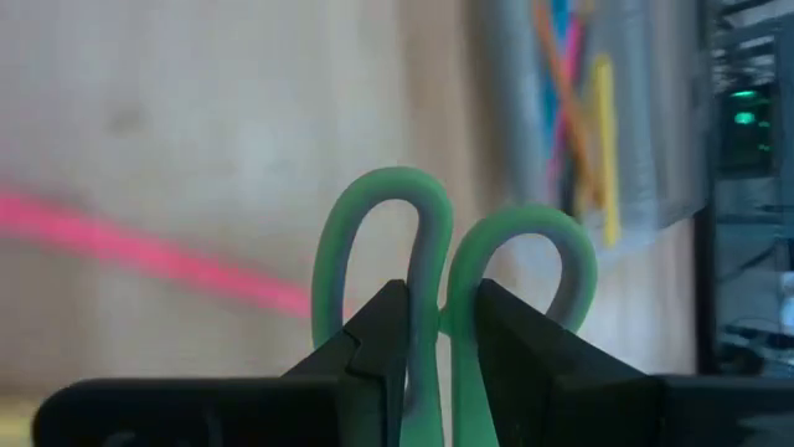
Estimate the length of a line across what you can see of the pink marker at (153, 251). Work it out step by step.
True size ~ 1.3 cm
Edges: (147, 273), (158, 238)
Size in pixels = sqrt((158 - 147)**2 + (273 - 238)**2) = 37 px
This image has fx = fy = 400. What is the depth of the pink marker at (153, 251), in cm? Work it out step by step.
Depth = focal length * true size / size in pixels = 400 * 1.3 / 37 = 14.1 cm
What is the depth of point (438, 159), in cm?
22.1
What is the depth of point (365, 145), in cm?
19.3
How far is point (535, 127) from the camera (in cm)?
21.8
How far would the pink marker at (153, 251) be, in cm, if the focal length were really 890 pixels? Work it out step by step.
Depth = focal length * true size / size in pixels = 890 * 1.3 / 37 = 31.3 cm
